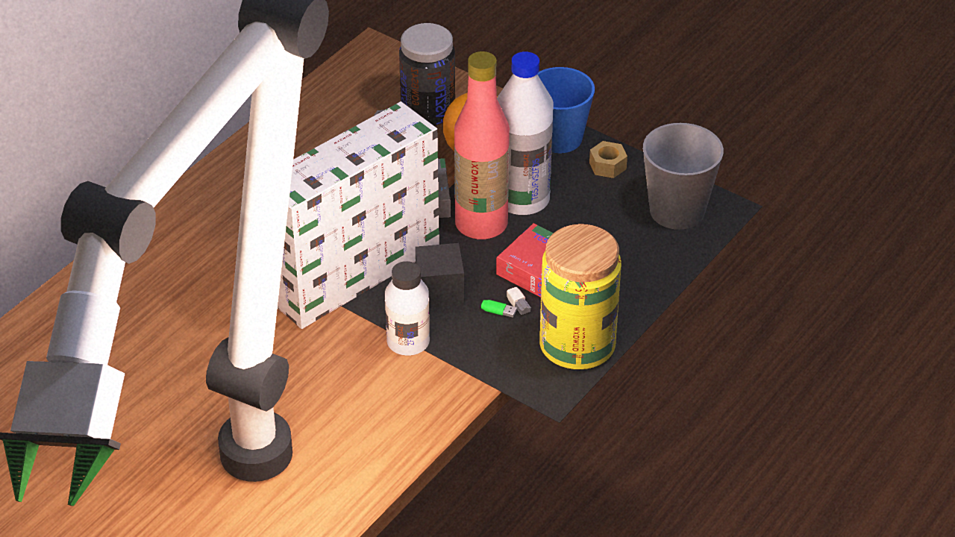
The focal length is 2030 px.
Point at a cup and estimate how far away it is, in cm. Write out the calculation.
Position in the image: (568, 105)
Opposite edges: (563, 67), (578, 146)
Size in pixels = sqrt((578 - 563)^2 + (146 - 67)^2) = 80 px
Real size ≈ 9.5 cm
Depth = focal length * real size / size in pixels = 2030 * 9.5 / 80 = 241.1 cm
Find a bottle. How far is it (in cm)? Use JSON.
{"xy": [527, 136], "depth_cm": 223.5}
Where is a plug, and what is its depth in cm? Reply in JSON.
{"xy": [518, 300], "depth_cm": 220.0}
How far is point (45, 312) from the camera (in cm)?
220.3
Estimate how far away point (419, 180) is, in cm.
218.3
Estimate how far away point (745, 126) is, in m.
3.552
